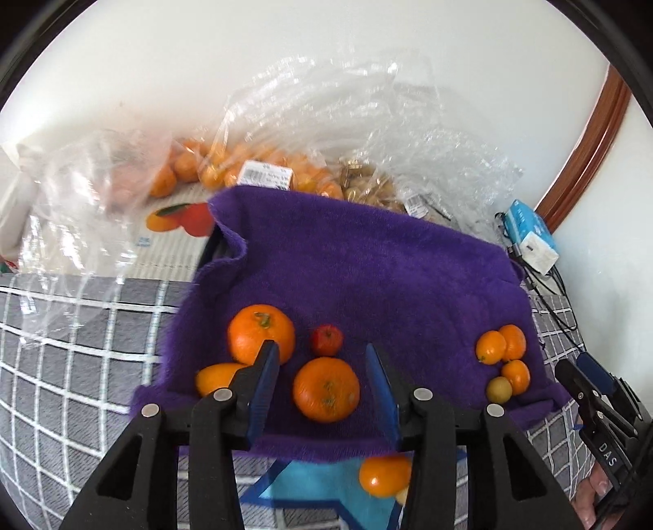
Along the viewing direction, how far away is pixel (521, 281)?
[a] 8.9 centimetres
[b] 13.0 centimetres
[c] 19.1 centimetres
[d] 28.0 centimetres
[d] 28.0 centimetres
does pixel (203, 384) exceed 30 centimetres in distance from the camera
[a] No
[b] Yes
[a] No
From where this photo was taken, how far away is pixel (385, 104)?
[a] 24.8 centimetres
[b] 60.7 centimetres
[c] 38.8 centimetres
[a] 24.8 centimetres
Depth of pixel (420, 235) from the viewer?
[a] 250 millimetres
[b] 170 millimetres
[a] 250 millimetres
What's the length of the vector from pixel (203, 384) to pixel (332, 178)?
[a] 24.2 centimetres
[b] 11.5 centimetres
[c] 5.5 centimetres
[a] 24.2 centimetres
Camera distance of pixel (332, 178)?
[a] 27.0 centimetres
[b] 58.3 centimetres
[a] 27.0 centimetres
